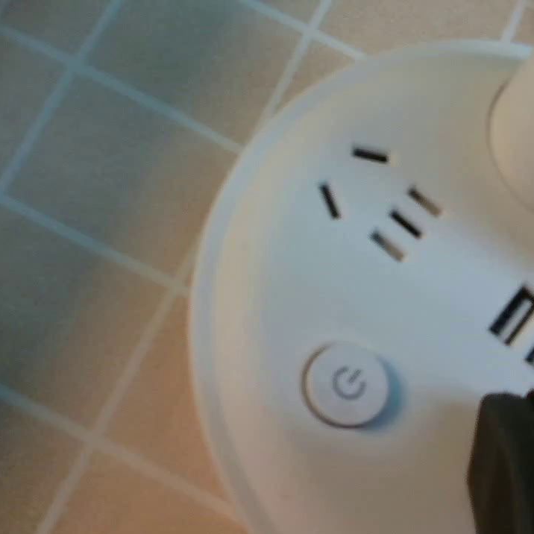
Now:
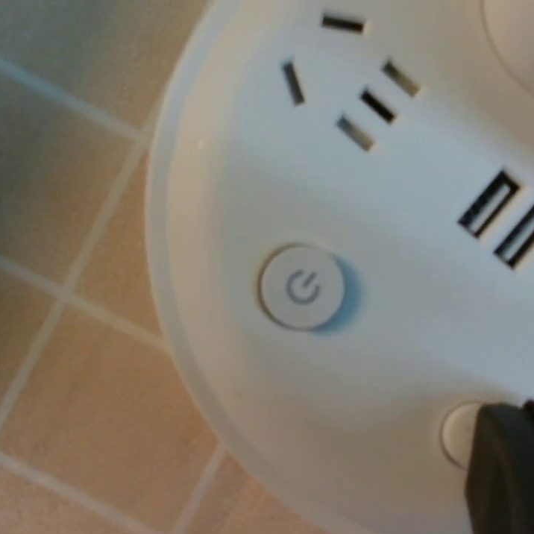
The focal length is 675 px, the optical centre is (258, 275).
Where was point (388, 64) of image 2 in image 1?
[412, 189]
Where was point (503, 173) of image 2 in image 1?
[524, 288]
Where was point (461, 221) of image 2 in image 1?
[491, 328]
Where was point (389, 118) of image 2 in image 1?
[417, 234]
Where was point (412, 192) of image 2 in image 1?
[444, 304]
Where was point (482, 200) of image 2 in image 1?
[507, 311]
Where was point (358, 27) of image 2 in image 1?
[383, 158]
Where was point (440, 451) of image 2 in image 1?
out of view
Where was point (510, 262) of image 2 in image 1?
out of view
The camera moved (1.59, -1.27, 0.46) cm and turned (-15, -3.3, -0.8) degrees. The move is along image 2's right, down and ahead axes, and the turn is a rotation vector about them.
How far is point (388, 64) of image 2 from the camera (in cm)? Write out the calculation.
Match in image 1: (412, 189)
Lens distortion: small
With the camera's turn undone = (412, 189) rotated by (15, 3.3, 0.8) degrees = (469, -2)
Disparity in x = 469 - 388 = 81 px
Pixels from centre = 469 - 258 = 211 px
Depth = (focal length · move right - pixels from centre · move ahead) / disparity = (675 · 1.59 - 211 · 0.46) / 81 = (1073.25 - 97.06) / 81 = 976.19 / 81 = 12.1 cm
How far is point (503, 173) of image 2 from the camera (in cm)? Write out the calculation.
Match in image 1: (524, 288)
Lens distortion: small
With the camera's turn undone = (524, 288) rotated by (15, 3.3, 0.8) degrees = (580, 110)
Disparity in x = 580 - 503 = 77 px
Pixels from centre = 580 - 258 = 322 px
Depth = (focal length · move right - pixels from centre · move ahead) / disparity = (675 · 1.59 - 322 · 0.46) / 77 = (1073.25 - 148.12) / 77 = 925.13 / 77 = 12.0 cm
